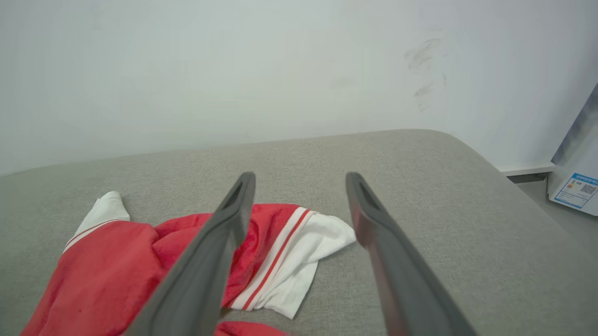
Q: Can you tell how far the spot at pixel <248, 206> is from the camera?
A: 0.092 meters.
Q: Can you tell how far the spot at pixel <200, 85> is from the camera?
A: 0.570 meters.
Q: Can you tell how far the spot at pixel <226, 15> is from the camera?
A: 0.490 meters.
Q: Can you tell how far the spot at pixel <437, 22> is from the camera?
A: 0.510 meters.
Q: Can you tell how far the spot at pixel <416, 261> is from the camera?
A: 0.067 meters.
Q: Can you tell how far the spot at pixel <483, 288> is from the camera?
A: 0.212 meters.
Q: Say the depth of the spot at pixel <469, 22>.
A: 0.510 meters.
